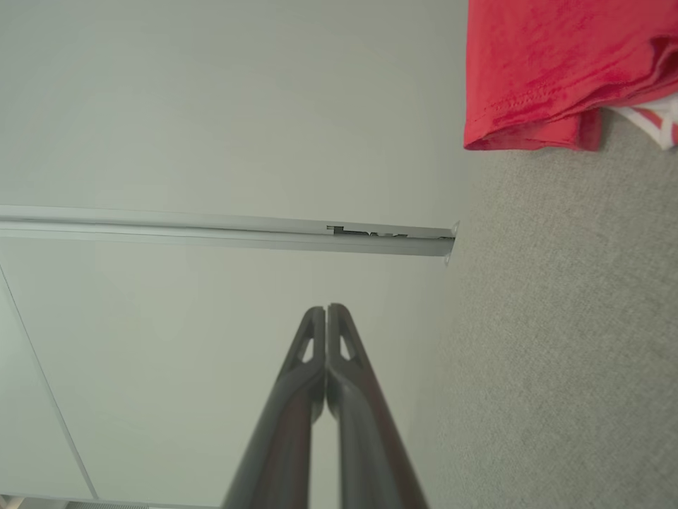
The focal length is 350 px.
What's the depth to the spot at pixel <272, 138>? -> ~67 centimeters
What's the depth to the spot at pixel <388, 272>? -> ~79 centimeters
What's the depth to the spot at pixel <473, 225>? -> ~35 centimeters
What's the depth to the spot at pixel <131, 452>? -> ~97 centimeters
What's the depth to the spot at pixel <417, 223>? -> ~74 centimeters
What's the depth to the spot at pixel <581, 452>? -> ~17 centimeters
